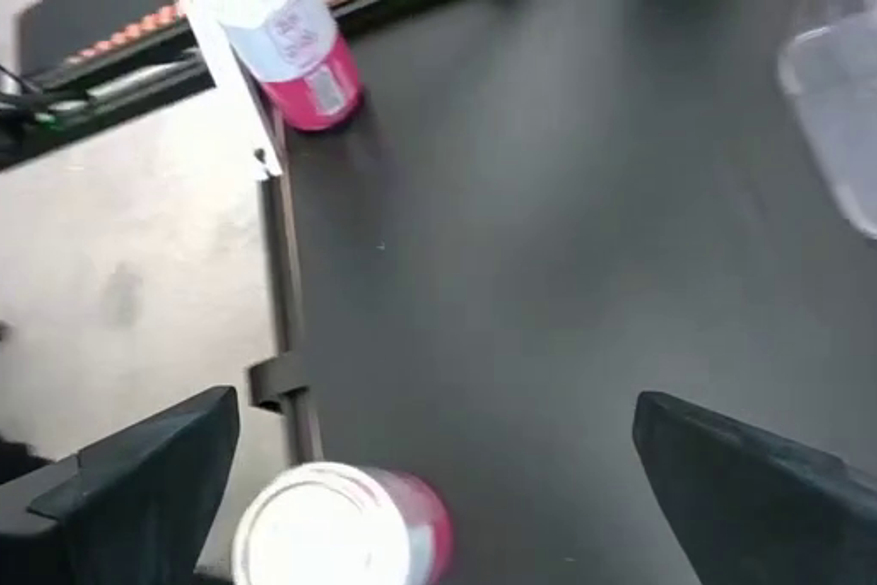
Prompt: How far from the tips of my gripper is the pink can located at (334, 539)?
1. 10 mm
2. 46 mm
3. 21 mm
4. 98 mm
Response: 4.

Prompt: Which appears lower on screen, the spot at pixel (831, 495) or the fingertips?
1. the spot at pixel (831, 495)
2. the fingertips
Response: 1.

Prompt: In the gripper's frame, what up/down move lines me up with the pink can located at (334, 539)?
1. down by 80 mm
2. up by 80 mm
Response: 1.

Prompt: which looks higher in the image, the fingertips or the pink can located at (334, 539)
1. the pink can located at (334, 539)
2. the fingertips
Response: 2.

